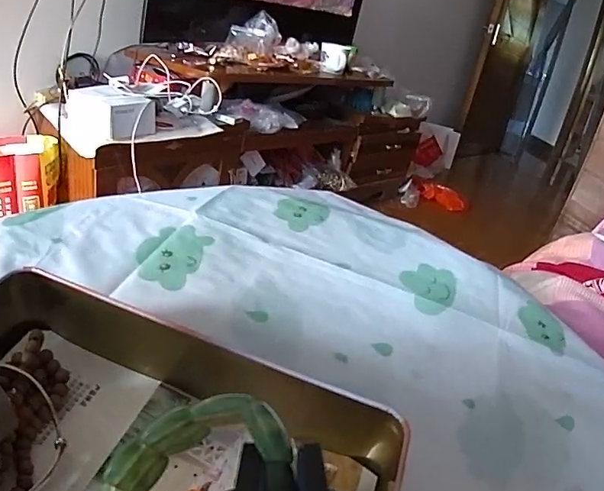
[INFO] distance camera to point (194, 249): 308 millimetres
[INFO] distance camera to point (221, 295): 278 millimetres
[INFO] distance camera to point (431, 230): 1927 millimetres
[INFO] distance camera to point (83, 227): 301 millimetres
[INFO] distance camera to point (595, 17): 3598 millimetres
